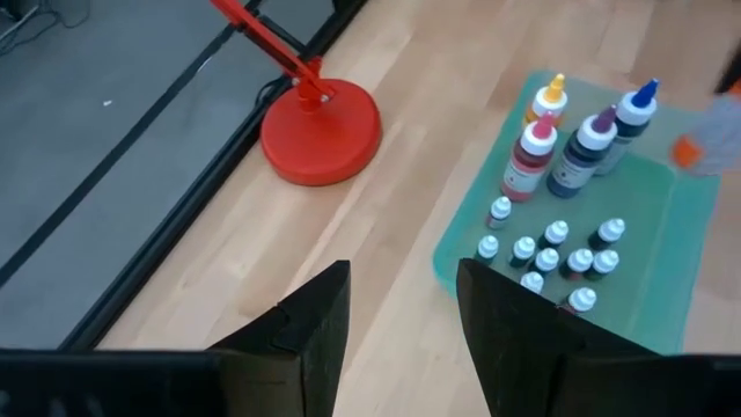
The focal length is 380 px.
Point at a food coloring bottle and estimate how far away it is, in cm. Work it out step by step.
Pixel: (587, 146)
Edge pixels: (570, 140), (600, 161)
Span in pixels = sqrt((600 - 570)^2 + (161 - 140)^2) = 37 px
Real span: about 3.2 cm
Distance = focal length * real span / span in pixels = 380 * 3.2 / 37 = 32.9 cm
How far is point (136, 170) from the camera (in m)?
1.61
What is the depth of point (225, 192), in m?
0.45
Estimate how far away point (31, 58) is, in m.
2.06
